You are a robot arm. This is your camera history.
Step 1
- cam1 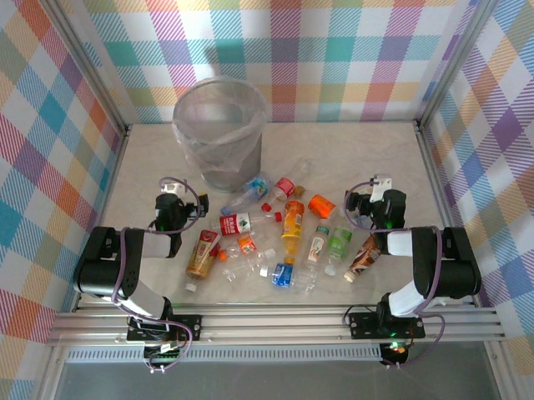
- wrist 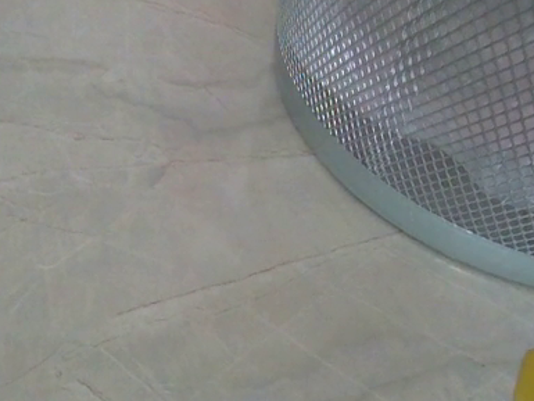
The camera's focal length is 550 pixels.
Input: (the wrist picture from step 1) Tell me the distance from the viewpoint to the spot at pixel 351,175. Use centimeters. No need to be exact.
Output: Somewhere near 19 cm.
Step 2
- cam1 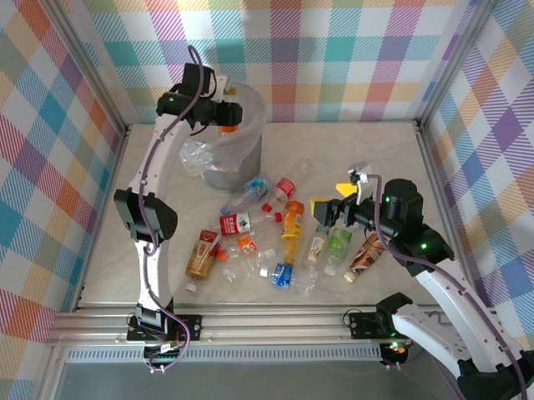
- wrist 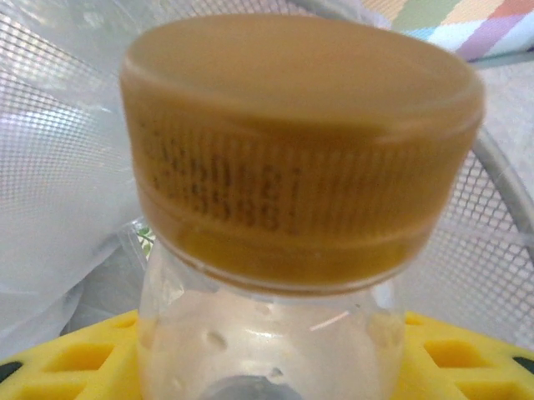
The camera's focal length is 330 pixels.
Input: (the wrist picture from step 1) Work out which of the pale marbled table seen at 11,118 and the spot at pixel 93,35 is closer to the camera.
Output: I'd say the pale marbled table seen at 11,118.
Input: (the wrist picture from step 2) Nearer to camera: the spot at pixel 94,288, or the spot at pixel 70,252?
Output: The closer one is the spot at pixel 70,252.
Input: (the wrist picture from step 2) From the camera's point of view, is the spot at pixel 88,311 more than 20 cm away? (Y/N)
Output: Y.
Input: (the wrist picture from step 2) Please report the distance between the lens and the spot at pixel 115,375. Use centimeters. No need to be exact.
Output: About 6 cm.
